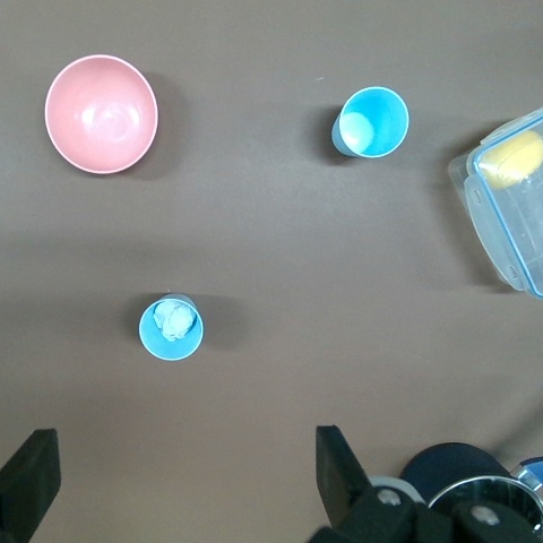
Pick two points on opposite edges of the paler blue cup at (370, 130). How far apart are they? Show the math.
Physical span ≈ 8.0 cm
Endpoints: (370, 87), (370, 157)
Span in the image = 157 - 87 = 70 px
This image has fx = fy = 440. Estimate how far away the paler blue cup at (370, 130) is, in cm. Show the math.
Distance = focal length * physical span / span in the image = 440 * 8.0 / 70 = 50.3 cm
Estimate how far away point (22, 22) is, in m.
0.543
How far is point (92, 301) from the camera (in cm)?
60.0
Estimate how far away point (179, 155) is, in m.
0.566
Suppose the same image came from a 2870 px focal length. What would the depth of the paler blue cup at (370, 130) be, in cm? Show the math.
Distance = focal length * physical span / span in the image = 2870 * 8.0 / 70 = 328.0 cm
